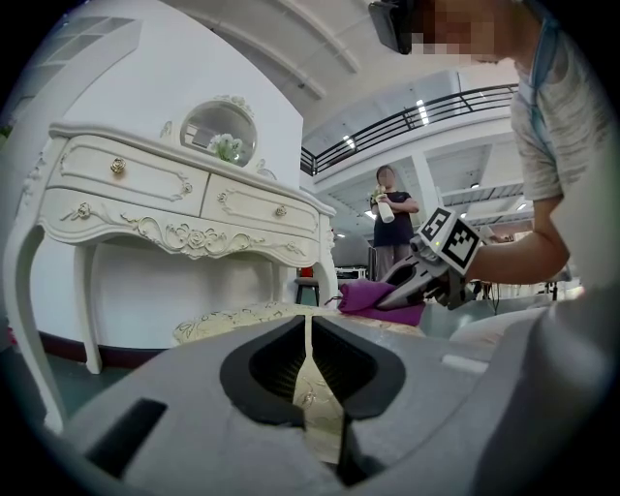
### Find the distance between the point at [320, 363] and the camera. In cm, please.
About 9.3 cm

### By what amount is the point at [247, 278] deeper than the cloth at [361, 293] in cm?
About 52.8 cm

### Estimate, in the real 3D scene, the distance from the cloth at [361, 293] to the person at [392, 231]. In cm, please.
About 106.9 cm

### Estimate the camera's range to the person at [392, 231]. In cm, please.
About 109.6 cm

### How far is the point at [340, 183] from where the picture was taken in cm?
About 305.2 cm

